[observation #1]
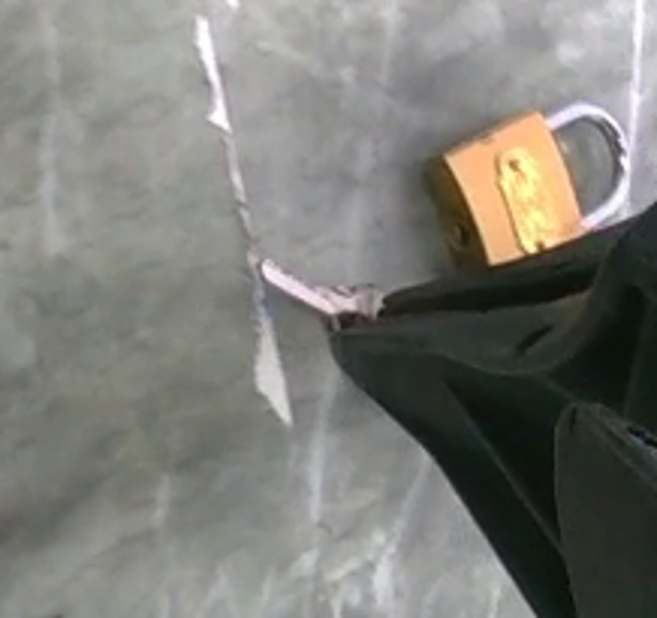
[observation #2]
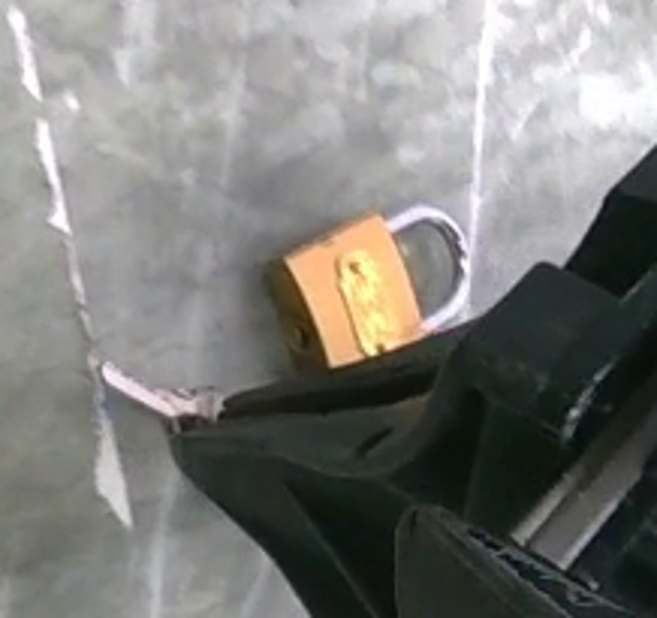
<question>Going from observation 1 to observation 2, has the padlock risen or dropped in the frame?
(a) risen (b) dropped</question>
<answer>(b) dropped</answer>
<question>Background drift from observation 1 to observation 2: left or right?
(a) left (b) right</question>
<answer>(a) left</answer>
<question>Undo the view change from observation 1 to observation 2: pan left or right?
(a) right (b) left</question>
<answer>(b) left</answer>
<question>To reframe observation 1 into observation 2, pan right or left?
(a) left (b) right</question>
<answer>(b) right</answer>
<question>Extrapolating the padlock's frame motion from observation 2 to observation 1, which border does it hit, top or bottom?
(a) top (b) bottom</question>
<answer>(a) top</answer>
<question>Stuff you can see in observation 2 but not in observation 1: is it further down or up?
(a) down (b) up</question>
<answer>(b) up</answer>
